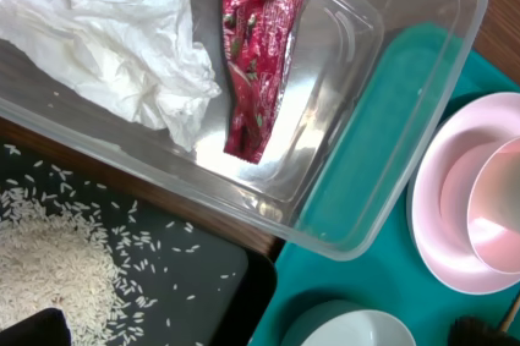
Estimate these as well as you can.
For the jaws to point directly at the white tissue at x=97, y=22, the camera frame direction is up.
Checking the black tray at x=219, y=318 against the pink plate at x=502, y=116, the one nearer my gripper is the black tray.
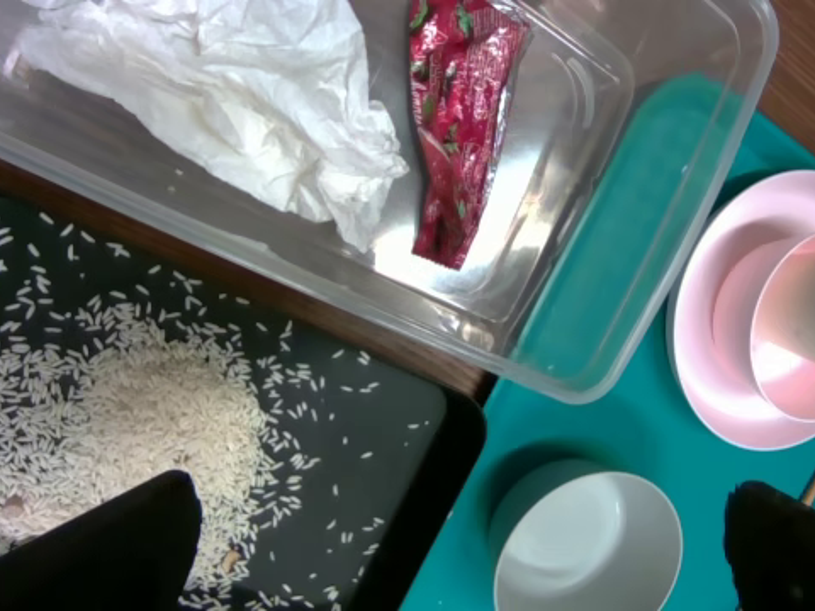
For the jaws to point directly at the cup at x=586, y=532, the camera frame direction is down.
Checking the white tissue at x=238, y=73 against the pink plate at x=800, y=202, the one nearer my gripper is the white tissue.
